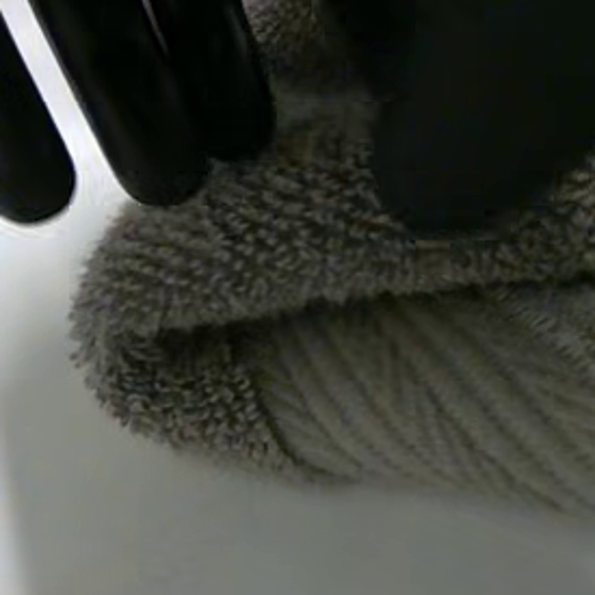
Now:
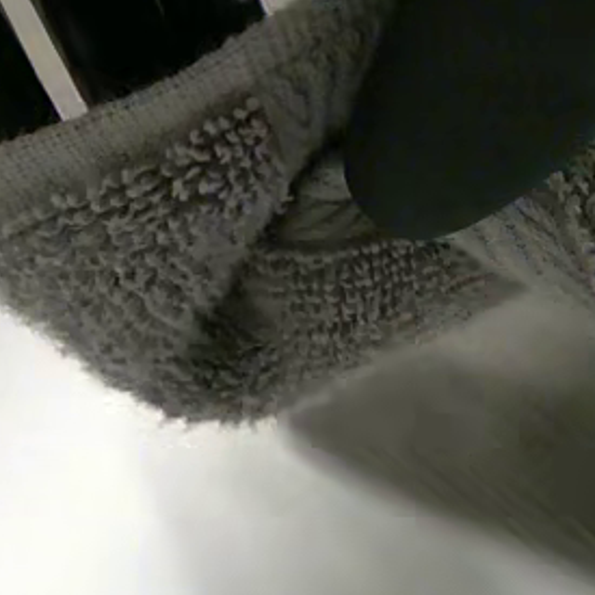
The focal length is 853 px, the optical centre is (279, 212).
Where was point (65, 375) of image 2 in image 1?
out of view
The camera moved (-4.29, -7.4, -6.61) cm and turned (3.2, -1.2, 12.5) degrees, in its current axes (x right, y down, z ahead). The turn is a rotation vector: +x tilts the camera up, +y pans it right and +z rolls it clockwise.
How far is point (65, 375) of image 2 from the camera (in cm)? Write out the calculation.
Match in image 1: out of view, so can't triangulate
Depth ≈ 43.6 cm
